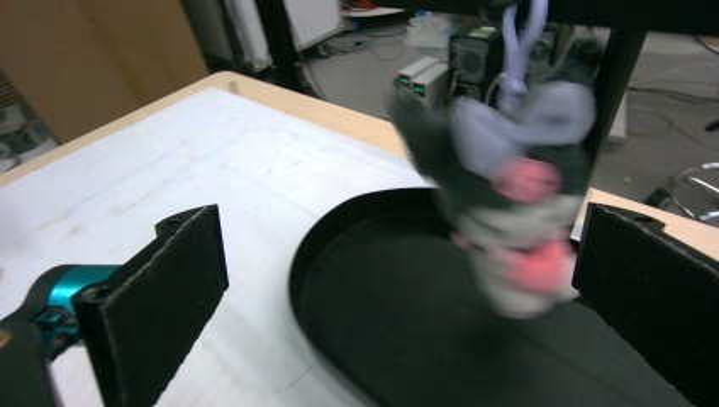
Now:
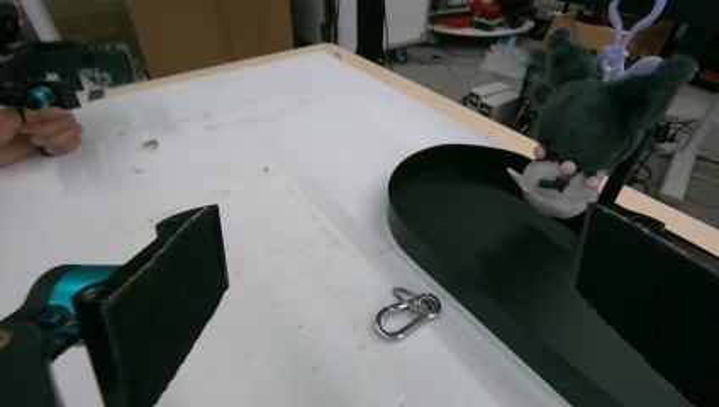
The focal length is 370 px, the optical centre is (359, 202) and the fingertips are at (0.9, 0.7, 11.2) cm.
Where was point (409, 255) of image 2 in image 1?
[333, 376]
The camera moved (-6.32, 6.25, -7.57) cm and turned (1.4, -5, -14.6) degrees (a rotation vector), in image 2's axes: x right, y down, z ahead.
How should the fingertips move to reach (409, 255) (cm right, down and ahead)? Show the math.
Match in image 1: (333, 376)
Lens distortion: small
With the camera's turn undone = (333, 376) rotated by (-1.4, 5, 14.6) degrees = (321, 378)
Disparity in y = 378 - 255 = 123 px
Pixels from centre = 378 - 202 = 176 px
Depth = (focal length * move down - pixels from centre * move ahead) / disparity = (370 * 6.25 - 176 * (-7.57)) / 123 = (2312.5 - (-1332.32)) / 123 = 3644.82 / 123 = 29.6 cm
Right of the camera = (x - centre x) * depth / focal length = (409 - 359) * 29.6 / 370 = 4.0 cm
Down from the camera = (y - centre y) * depth / focal length = (255 - 202) * 29.6 / 370 = 4.2 cm
From the fingertips = (right, down, depth) - fingertips = (4.0, 4.2, 29.6) - (0.9, 0.7, 11.2) = (3.1, 3.5, 18.4) cm
Between the fingers? no
